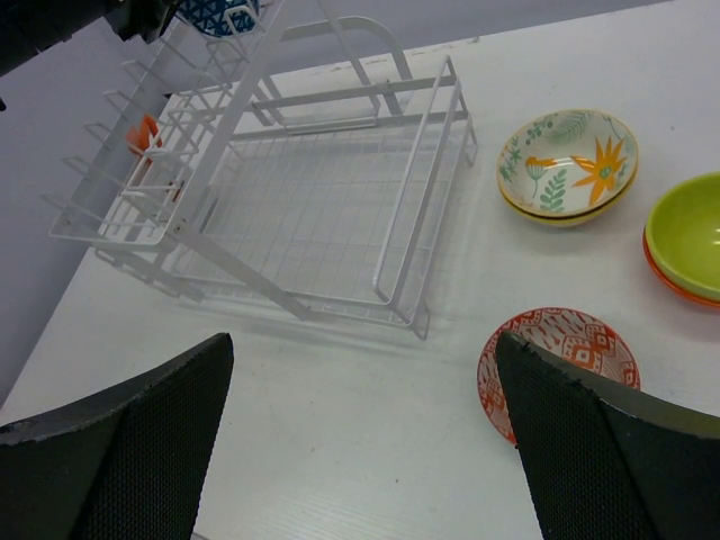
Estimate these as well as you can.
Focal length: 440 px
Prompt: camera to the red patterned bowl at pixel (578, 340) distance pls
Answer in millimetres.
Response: 372 millimeters

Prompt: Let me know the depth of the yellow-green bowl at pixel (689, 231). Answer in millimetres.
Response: 364 millimeters

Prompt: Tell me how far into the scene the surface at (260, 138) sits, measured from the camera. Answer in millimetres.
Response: 670 millimeters

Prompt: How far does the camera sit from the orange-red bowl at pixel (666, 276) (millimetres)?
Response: 336 millimeters

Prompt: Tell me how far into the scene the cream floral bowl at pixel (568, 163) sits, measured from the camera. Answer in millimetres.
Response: 451 millimeters

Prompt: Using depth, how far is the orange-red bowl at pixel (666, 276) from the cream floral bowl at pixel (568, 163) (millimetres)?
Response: 165 millimeters

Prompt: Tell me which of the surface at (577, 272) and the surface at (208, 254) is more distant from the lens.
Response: the surface at (577, 272)

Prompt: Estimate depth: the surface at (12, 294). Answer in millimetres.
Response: 747 millimeters

